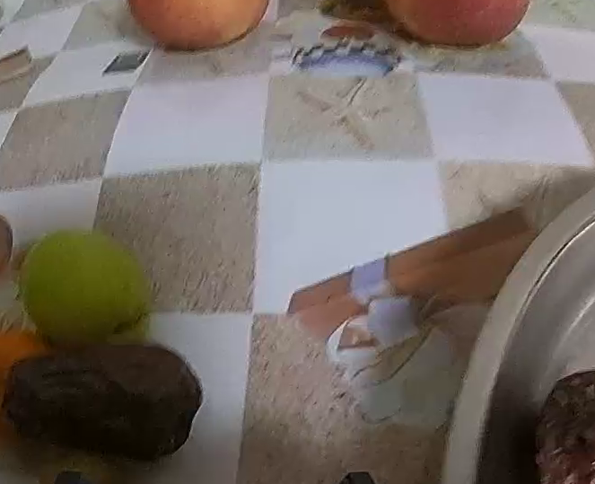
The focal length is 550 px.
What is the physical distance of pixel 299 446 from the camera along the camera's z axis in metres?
0.153

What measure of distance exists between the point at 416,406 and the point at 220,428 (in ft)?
0.196

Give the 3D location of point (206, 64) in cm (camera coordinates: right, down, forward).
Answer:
(-4.2, -8.9, 26.0)

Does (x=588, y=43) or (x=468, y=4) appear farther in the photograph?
(x=588, y=43)

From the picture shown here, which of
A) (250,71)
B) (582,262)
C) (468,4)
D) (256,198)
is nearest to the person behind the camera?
(582,262)

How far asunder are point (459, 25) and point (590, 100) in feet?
0.220

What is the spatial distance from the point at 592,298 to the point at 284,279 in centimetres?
10.3

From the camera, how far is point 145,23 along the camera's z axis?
255 mm

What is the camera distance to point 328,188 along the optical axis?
200mm

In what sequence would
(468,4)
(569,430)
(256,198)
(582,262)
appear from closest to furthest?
1. (569,430)
2. (582,262)
3. (256,198)
4. (468,4)

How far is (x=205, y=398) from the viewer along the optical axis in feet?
0.536

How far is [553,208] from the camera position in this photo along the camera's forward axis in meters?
0.185

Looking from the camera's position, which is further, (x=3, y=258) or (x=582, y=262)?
(x=3, y=258)

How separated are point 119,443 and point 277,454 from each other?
0.046m

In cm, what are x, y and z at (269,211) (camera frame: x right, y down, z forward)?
(-1.0, -1.1, 19.8)

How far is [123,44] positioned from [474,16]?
7.34 inches

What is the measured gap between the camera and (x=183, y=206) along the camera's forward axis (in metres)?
0.204

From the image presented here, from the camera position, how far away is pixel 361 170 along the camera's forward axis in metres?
0.203

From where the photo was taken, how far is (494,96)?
225 millimetres

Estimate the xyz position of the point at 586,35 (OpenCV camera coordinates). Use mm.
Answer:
(164, -121, 264)

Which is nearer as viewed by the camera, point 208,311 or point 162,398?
point 162,398

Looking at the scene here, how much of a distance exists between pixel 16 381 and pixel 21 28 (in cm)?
30.4

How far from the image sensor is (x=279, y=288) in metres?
0.182
